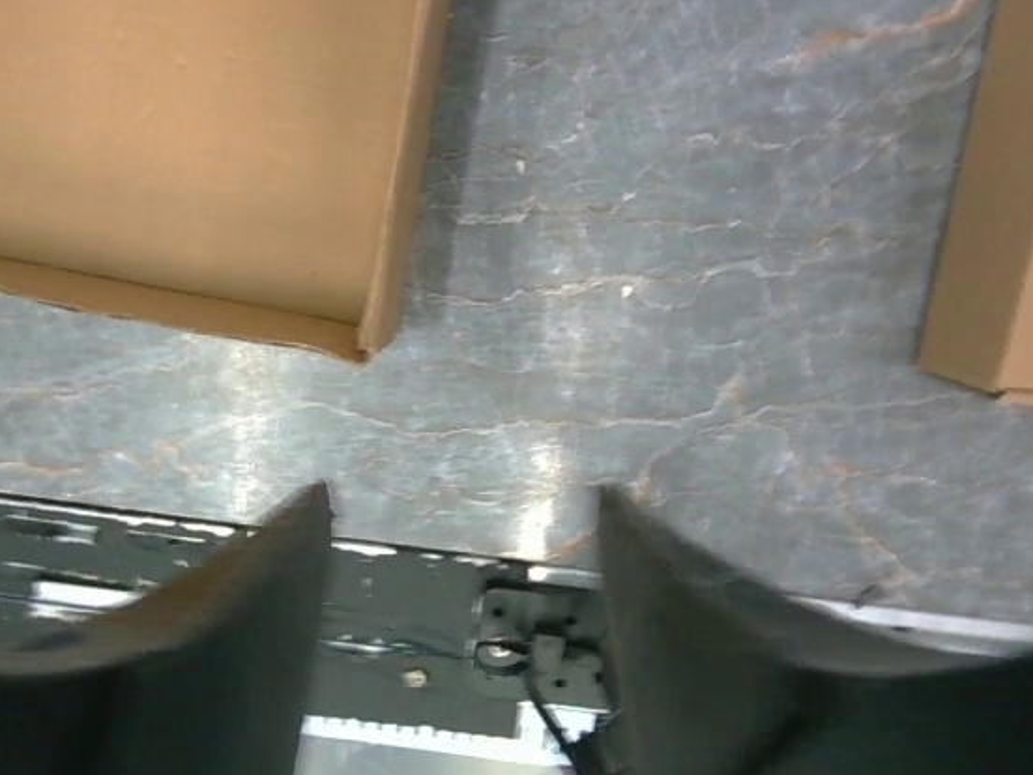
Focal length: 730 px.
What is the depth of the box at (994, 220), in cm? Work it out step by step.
Actual span ≈ 16.9 cm
Opposite edges: (994, 17), (994, 392)
Span in the image = 392 - 17 = 375 px
Depth = focal length · actual span / span in the image = 730 · 16.9 / 375 = 32.9 cm
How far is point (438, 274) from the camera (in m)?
0.362
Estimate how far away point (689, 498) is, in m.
0.391
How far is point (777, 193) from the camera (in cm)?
34.7
